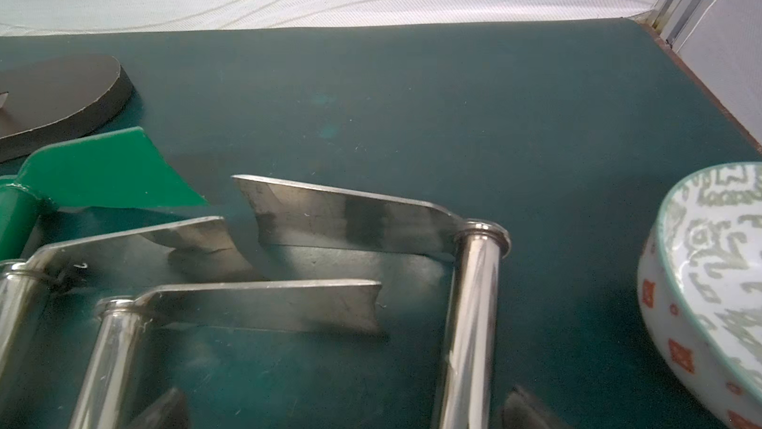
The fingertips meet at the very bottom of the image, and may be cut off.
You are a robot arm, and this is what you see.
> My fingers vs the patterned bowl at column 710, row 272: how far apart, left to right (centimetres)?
From here, 17.4 centimetres right.
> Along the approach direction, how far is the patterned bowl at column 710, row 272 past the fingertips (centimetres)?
6.4 centimetres along the approach axis.
